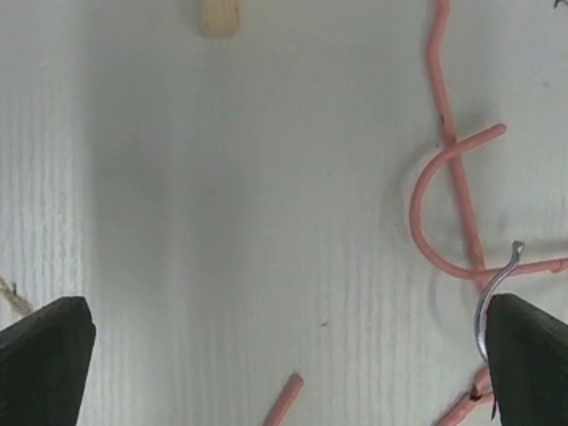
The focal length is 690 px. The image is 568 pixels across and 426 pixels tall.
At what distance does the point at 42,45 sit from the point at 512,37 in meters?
0.176

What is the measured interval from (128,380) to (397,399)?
10.6 centimetres

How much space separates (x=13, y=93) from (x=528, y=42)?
194 millimetres

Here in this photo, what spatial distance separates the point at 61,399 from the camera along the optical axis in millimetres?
131

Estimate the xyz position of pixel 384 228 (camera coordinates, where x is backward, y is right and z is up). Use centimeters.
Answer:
(-26.8, 3.9, -0.6)

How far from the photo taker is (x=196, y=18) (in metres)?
0.249

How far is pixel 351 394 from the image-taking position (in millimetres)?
272

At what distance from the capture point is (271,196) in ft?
0.853

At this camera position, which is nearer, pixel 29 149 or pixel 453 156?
pixel 29 149

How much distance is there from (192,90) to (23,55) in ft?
0.195

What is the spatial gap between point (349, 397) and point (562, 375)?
17.3 cm

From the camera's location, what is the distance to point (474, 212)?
27.3 cm

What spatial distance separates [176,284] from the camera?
10.13 inches

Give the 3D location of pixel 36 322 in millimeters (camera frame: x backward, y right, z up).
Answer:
(-121, -43, -19)

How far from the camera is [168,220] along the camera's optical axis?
255mm

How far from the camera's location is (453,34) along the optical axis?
266 millimetres

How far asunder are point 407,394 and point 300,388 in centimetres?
4.4

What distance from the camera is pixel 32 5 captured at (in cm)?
24.1

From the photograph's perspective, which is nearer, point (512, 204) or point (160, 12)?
point (160, 12)

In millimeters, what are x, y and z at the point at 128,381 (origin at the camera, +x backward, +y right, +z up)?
(-258, -58, -63)
